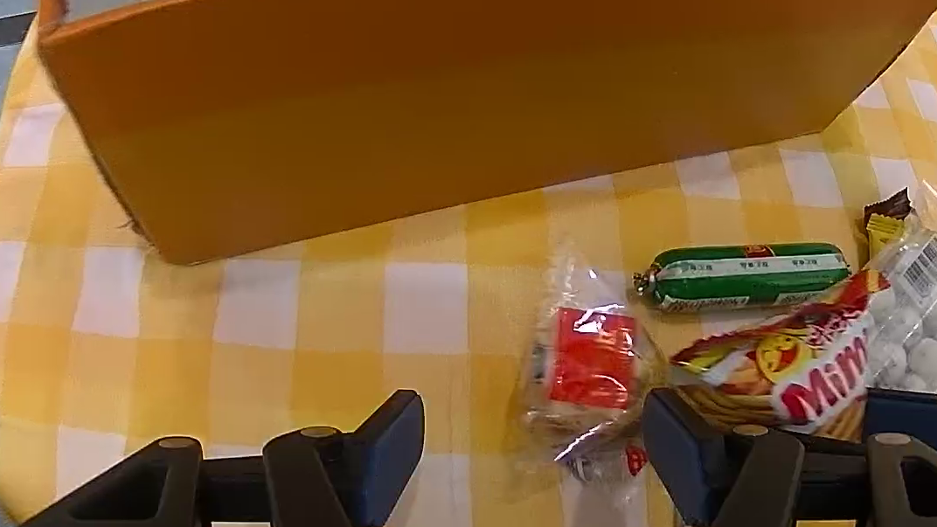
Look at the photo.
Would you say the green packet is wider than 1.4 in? No
